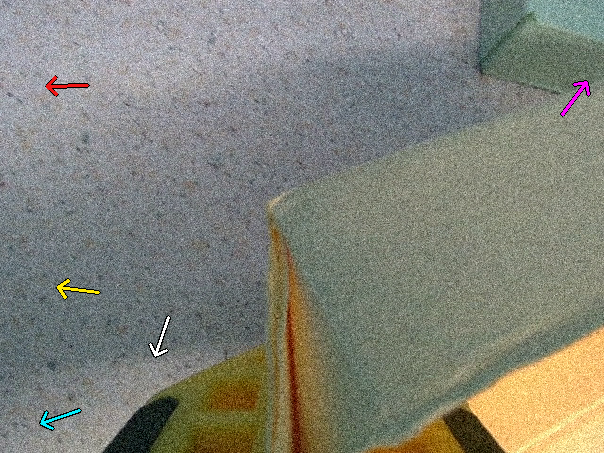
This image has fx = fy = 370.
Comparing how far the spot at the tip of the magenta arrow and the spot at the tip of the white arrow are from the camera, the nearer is the spot at the tip of the white arrow.
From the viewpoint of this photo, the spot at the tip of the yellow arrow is 16.3 centimetres away.
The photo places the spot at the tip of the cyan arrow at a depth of 15.1 centimetres.
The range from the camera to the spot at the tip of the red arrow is 18.1 centimetres.
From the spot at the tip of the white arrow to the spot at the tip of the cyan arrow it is 5.0 centimetres.
